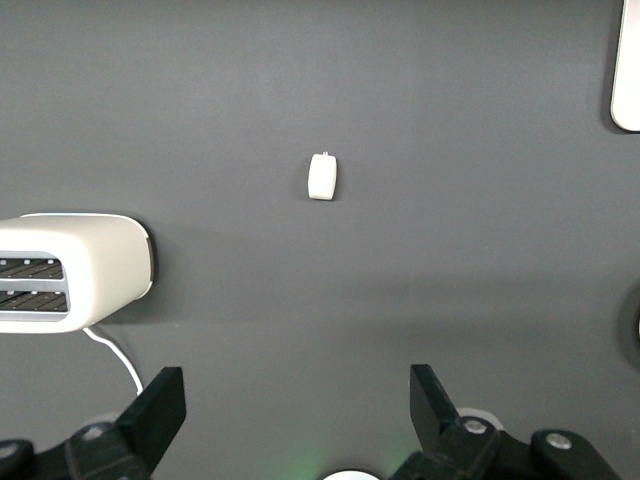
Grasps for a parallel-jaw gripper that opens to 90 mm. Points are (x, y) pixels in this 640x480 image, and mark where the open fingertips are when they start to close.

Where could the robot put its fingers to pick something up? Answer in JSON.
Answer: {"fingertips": [[304, 174], [342, 179]]}

